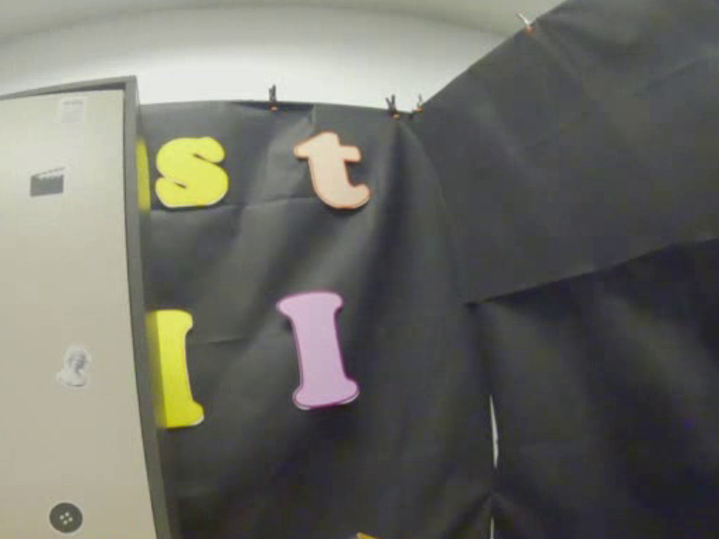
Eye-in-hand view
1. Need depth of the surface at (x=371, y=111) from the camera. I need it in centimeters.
133.4 centimeters
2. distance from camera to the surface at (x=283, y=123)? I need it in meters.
1.268 meters
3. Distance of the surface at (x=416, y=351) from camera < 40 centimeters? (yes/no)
No
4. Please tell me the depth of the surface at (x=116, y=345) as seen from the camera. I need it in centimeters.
37.9 centimeters
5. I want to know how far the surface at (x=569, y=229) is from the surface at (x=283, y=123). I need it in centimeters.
82.4 centimeters
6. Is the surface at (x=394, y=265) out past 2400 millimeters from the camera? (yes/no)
No
